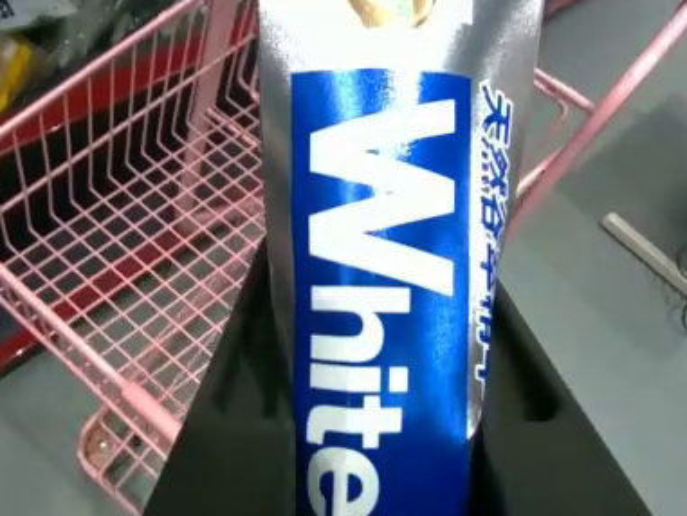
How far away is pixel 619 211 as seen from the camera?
159.7 centimetres

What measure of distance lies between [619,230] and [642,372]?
37.0 centimetres

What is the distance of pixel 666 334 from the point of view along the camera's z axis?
1417 millimetres

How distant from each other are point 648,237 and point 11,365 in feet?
4.940

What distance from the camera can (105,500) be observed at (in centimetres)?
98.5

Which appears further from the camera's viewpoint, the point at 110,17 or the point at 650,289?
the point at 650,289

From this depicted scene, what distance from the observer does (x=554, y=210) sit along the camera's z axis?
1535mm

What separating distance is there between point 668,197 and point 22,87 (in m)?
1.604

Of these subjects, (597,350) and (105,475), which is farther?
(597,350)

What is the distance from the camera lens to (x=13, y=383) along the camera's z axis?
40.93 inches

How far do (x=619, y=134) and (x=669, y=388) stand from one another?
779 mm

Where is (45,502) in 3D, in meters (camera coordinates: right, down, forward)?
(-0.504, 0.412, 0.963)

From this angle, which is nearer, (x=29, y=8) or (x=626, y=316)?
(x=29, y=8)

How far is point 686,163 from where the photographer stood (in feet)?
5.815

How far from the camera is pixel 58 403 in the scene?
1.044 m

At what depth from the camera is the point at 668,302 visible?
1471 mm

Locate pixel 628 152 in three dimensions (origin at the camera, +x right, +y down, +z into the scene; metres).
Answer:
(0.804, -0.300, 1.734)
